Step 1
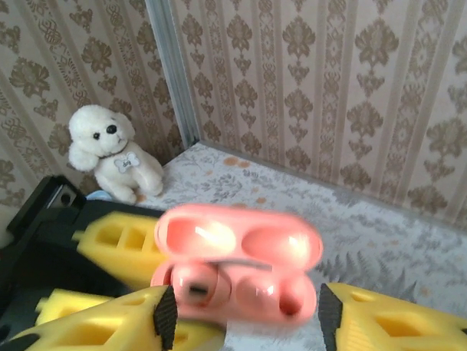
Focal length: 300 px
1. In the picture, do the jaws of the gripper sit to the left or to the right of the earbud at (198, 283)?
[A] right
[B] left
A
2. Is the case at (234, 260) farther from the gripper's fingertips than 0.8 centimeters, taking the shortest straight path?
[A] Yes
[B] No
A
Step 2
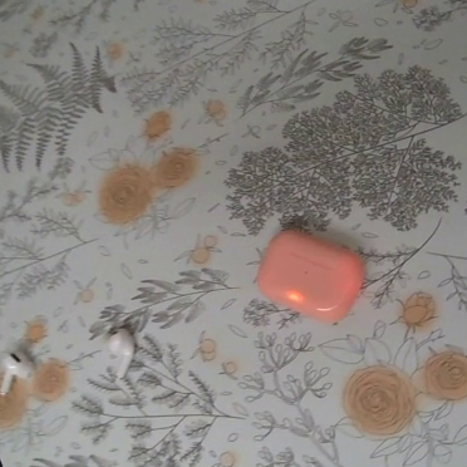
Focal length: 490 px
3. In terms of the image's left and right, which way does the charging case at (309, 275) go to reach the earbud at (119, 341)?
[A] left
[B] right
A
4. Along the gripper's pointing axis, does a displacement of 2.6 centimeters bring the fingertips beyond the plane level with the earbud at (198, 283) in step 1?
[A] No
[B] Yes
B
